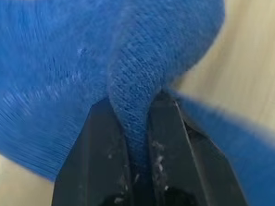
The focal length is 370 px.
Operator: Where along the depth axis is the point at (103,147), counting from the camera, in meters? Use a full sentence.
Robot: Looking through the camera, the point at (103,147) is about 0.076 m away.
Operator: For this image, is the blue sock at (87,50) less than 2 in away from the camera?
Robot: no
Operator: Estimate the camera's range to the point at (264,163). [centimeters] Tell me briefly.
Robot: The point at (264,163) is at a depth of 10.3 cm.
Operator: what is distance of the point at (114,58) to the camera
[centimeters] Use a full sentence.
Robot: The camera sees the point at (114,58) at a depth of 9.1 cm.
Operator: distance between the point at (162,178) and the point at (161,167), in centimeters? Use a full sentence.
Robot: The vector from the point at (162,178) to the point at (161,167) has a length of 0.3 cm.
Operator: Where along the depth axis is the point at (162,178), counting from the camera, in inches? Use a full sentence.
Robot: The distance from the camera to the point at (162,178) is 2.6 in.
